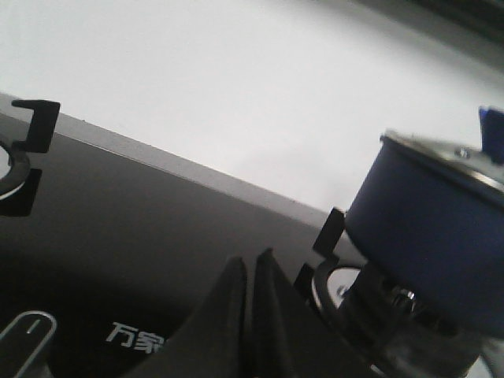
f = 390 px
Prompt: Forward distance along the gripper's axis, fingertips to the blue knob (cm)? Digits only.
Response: 19.3

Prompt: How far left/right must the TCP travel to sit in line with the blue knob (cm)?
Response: 18.3 right

